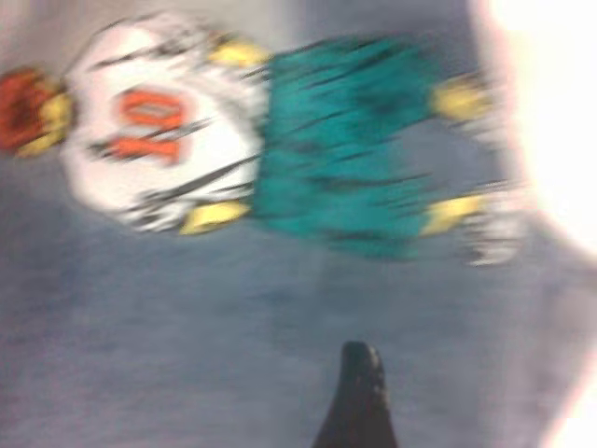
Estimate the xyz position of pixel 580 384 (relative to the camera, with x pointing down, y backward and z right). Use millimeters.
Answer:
(66, -241, 121)

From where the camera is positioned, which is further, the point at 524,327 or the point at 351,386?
the point at 524,327

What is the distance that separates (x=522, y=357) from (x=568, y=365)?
2.0 centimetres

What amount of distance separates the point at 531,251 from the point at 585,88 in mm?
67

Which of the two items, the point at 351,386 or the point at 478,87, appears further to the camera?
the point at 478,87

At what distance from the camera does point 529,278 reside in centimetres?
23.5

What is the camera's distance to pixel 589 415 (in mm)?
247

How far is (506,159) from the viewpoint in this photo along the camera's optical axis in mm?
229

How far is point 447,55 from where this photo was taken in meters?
0.22

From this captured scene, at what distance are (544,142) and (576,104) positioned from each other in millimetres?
19

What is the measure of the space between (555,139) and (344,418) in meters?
0.18

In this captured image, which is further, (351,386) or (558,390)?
(558,390)

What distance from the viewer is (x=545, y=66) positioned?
222 mm

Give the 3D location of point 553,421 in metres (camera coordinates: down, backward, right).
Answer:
(0.082, -0.243, 0.110)

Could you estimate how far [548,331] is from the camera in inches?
9.50

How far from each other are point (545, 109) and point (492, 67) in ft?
0.09

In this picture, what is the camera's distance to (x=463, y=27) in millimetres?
221

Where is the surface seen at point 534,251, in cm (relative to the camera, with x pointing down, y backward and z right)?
(0.9, -23.4, 9.8)

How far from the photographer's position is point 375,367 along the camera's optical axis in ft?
0.35

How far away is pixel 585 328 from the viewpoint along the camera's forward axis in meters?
0.24
